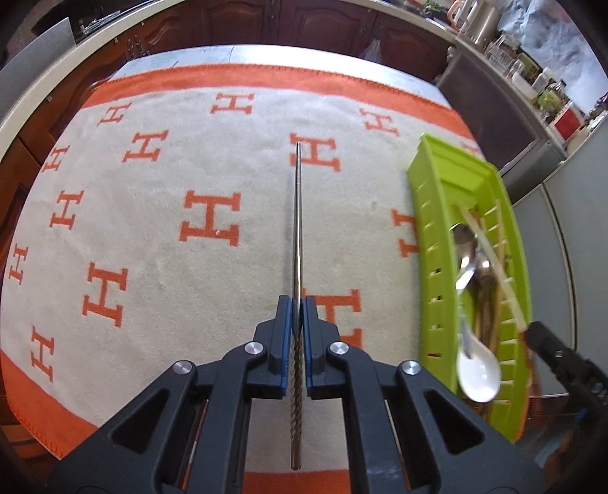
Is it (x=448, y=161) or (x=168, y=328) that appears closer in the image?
(x=168, y=328)

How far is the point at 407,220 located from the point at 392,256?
0.041m

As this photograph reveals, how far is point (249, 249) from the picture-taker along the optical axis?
16.3cm

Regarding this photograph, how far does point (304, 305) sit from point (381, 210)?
11.9 centimetres

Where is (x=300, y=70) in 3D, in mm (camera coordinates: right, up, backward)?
(3, 245, -276)

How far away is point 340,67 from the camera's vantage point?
1.003ft

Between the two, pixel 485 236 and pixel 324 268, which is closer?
pixel 324 268

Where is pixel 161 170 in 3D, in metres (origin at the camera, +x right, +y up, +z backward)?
(-0.123, 0.062, -0.180)

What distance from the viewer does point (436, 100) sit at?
1.071 ft

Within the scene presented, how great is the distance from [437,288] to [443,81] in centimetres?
105.5

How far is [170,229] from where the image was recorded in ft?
0.525

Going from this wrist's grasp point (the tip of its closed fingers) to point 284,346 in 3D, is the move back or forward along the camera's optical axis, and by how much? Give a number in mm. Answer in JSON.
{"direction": "back", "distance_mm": 46}

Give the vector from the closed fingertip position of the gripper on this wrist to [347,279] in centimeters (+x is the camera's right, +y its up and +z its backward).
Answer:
(3.6, 0.5, -3.4)

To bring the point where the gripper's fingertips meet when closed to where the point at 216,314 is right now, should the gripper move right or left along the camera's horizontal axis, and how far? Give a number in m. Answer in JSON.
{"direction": "left", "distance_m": 0.053}

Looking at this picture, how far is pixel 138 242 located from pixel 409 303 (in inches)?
8.55

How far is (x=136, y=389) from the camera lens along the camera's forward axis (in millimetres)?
109

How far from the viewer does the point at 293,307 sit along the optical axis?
0.415 feet

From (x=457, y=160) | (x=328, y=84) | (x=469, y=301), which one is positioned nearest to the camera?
(x=469, y=301)

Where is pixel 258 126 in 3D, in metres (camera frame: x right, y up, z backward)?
(-0.040, 0.112, -0.214)

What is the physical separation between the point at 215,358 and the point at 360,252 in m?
0.128

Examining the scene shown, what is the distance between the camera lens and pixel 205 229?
0.164 metres

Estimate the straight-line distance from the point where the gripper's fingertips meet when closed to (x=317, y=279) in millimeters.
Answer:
34

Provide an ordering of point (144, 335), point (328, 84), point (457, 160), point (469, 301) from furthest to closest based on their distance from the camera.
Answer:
point (328, 84), point (457, 160), point (469, 301), point (144, 335)

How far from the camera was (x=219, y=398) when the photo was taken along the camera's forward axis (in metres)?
0.054

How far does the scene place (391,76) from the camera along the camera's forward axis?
1.081 feet

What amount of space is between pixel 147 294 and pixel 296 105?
24.1 cm
